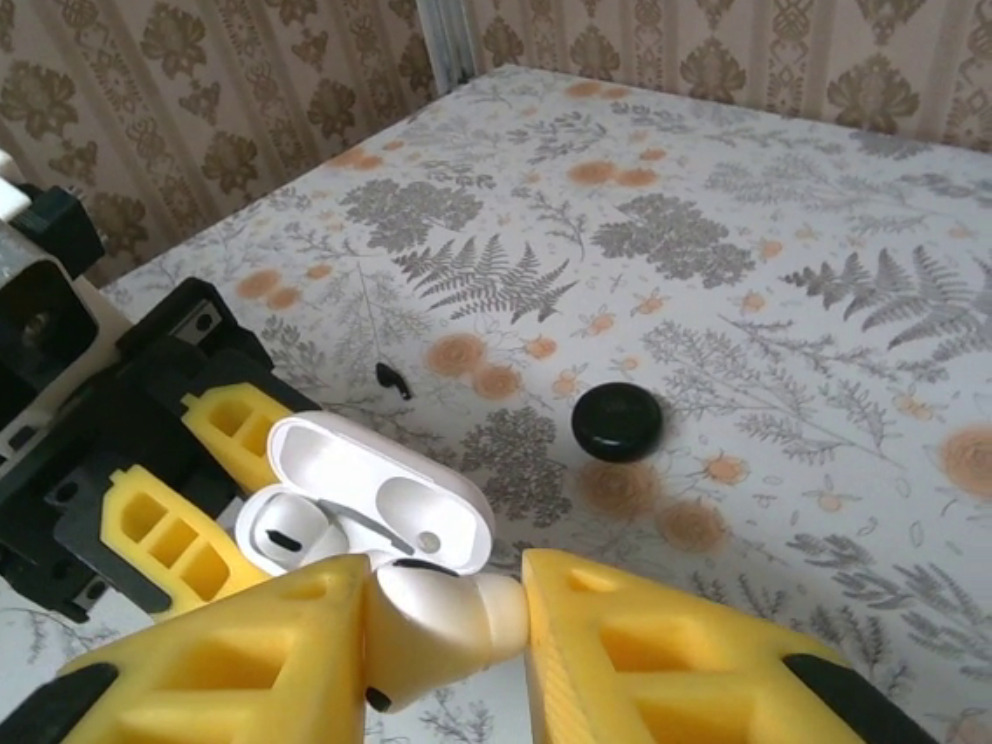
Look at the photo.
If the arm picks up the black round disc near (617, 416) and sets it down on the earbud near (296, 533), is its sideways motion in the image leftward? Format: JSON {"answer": "yes"}
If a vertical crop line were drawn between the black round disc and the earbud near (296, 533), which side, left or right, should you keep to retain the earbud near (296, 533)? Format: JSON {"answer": "left"}
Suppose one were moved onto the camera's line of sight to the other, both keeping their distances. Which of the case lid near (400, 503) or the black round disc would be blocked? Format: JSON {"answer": "the black round disc"}
